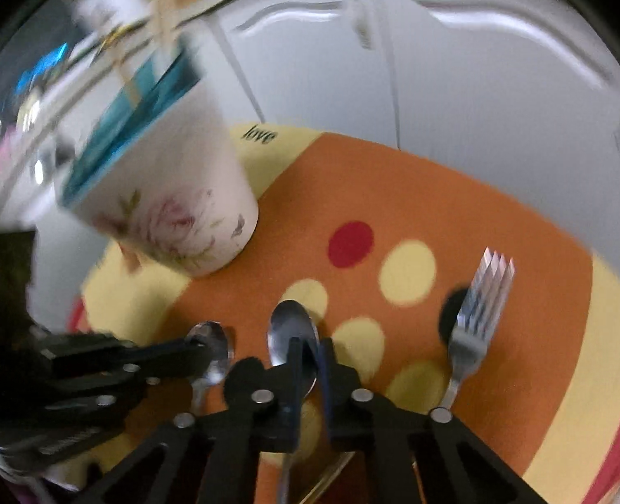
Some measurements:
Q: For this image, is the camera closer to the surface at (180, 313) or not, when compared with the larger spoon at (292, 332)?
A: No.
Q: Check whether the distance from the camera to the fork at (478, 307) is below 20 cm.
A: Yes.
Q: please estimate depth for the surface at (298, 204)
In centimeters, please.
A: 18.7 cm.
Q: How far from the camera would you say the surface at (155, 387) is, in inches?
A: 5.4 in.
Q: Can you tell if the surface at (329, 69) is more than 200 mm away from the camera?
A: Yes.
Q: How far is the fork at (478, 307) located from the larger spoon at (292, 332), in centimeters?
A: 10.0 cm.
